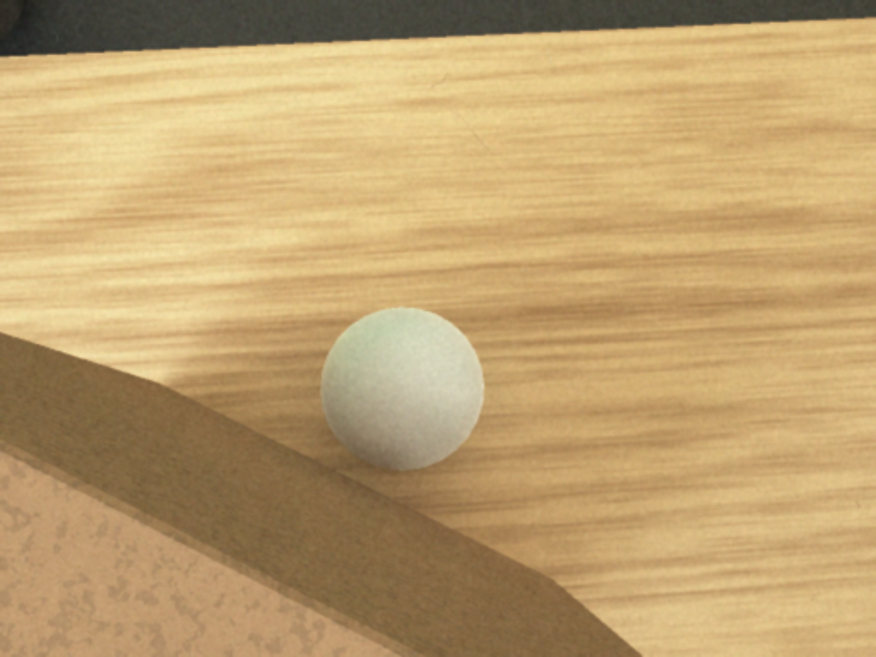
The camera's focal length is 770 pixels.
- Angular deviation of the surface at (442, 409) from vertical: 55 degrees
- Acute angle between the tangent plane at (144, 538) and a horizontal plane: 0 degrees
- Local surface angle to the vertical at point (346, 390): 50 degrees
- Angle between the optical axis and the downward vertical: 10 degrees
